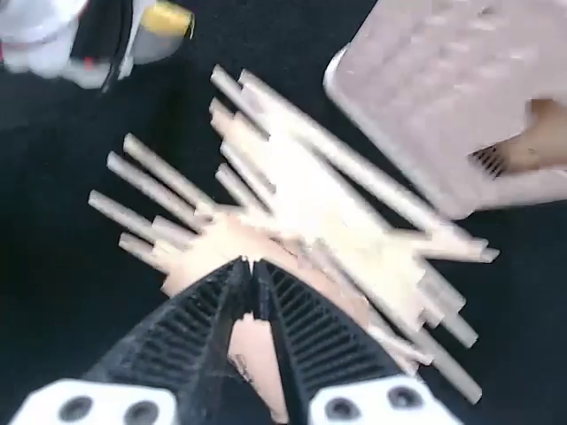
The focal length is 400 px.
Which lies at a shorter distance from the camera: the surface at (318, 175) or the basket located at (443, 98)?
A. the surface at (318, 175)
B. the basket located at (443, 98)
B.
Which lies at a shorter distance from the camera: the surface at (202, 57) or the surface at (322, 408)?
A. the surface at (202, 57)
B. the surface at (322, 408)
B.
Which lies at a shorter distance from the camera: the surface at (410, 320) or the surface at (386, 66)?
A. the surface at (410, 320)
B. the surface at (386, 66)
B.
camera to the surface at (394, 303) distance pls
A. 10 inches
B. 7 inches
A.
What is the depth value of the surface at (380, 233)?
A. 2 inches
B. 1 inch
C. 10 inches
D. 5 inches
C.
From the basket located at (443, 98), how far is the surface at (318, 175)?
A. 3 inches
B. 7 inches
A.
